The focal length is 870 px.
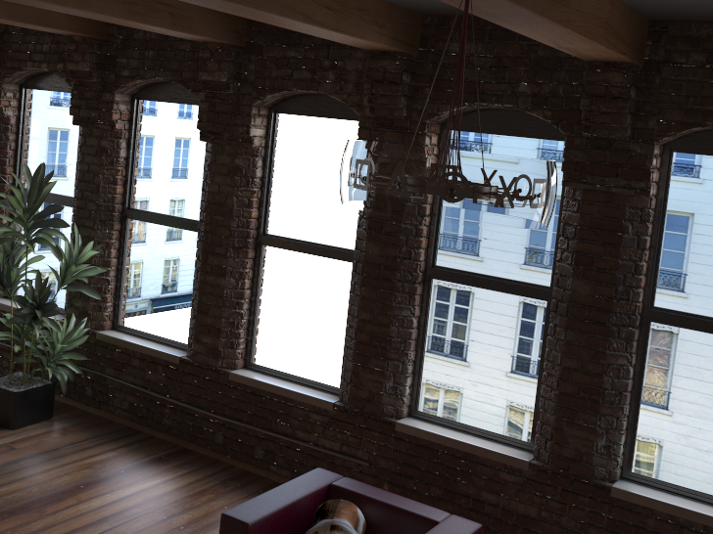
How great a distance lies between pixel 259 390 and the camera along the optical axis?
6.54 meters

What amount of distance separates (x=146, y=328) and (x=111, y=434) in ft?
2.92

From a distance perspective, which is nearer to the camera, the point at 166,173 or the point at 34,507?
the point at 34,507

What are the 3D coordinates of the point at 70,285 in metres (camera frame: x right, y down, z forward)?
(-2.46, 0.15, 7.60)

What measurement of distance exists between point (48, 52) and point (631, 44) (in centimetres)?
515

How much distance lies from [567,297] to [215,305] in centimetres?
280

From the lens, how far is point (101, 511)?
577 cm

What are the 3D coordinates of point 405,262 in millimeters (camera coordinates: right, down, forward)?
(332, -31, 5810)

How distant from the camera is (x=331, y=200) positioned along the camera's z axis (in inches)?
248

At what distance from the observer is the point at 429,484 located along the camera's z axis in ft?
19.1

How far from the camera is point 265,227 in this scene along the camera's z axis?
6.63 meters

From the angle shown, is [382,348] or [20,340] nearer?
[382,348]

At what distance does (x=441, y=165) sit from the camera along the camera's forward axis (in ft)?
9.26

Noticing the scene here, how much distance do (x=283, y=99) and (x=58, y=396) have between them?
3401 millimetres

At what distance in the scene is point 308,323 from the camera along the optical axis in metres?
6.47

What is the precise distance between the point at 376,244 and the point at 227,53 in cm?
178

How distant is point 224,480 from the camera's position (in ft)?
21.0

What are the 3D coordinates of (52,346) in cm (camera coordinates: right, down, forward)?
(-247, 64, 724)

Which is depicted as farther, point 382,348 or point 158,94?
point 158,94

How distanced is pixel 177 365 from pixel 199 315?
0.47 meters

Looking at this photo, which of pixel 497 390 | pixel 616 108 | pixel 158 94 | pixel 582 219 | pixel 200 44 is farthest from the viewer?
pixel 158 94

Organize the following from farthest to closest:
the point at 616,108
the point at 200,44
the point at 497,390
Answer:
the point at 200,44, the point at 497,390, the point at 616,108

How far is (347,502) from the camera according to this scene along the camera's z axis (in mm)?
4782
